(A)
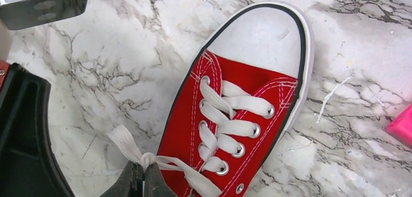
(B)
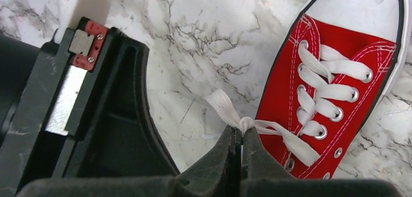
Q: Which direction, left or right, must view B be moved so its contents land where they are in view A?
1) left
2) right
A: 1
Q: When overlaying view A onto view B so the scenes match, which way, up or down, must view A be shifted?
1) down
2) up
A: 2
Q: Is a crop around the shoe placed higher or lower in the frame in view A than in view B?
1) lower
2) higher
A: 1
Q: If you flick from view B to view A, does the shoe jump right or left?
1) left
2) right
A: 1
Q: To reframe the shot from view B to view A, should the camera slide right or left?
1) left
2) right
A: 2
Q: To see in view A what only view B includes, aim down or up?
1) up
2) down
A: 2
